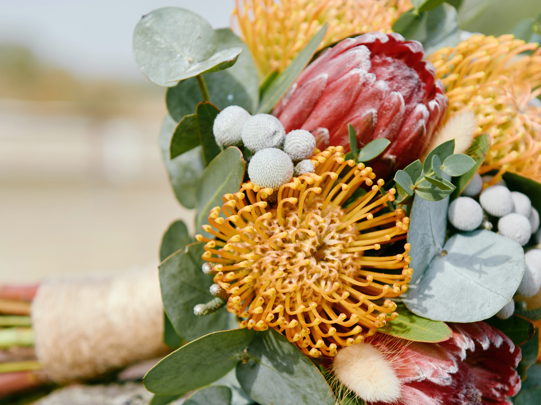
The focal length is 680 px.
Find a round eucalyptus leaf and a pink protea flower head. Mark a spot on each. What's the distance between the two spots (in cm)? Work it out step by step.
Round eucalyptus leaf: pixel (468, 278), depth ~ 29.8 cm
Pink protea flower head: pixel (370, 99), depth ~ 29.1 cm
Difference across the image ~ 8.9 cm
Depth difference = 29.8 - 29.1 = 0.7 cm
Distance = sqrt(difference across the image**2 + depth difference**2) = sqrt(8.9**2 + 0.7**2) = 8.9 cm
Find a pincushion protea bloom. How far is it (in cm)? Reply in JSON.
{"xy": [312, 254], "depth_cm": 28.8}
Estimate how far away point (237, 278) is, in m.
0.30
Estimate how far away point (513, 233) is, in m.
0.31
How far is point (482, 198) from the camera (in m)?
0.32
